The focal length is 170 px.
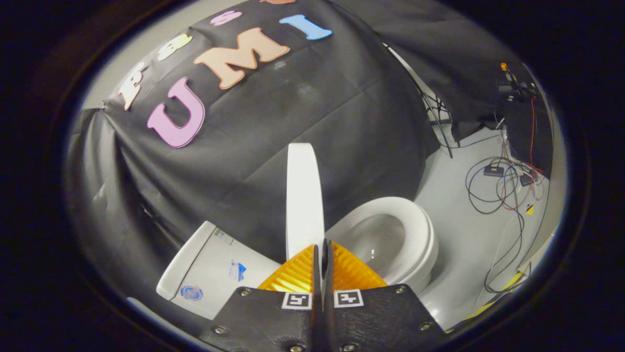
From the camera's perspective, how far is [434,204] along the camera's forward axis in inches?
28.89

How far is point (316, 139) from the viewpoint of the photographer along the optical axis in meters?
0.724

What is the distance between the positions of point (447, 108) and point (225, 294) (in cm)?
141.4

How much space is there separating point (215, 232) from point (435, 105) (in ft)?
5.744

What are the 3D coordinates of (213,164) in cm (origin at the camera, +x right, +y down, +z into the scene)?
(-43.8, -6.2, 66.7)

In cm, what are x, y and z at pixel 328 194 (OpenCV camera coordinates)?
(7.5, 9.4, 77.7)

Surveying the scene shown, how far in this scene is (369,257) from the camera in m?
0.434

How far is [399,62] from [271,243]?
4.587 ft

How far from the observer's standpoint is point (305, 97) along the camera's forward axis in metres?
0.686

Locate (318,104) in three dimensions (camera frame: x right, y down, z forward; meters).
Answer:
(0.023, -0.362, 0.698)

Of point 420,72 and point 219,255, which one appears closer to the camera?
point 219,255

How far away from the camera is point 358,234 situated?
48.1cm

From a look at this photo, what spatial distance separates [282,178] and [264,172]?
0.083 metres

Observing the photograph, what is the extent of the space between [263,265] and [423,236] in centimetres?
47.2

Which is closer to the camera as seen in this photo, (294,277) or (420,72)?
(294,277)

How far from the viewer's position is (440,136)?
1070 mm

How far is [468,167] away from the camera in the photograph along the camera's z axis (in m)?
0.698

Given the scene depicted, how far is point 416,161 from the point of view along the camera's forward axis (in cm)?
85.4

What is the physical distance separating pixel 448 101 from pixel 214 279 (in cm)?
141.3

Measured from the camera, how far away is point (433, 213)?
70.0 centimetres

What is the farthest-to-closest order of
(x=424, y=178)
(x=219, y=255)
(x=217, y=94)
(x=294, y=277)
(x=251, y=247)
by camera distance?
(x=424, y=178), (x=251, y=247), (x=217, y=94), (x=219, y=255), (x=294, y=277)

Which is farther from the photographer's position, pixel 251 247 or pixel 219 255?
pixel 251 247

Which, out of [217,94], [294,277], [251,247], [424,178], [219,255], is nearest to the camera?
[294,277]
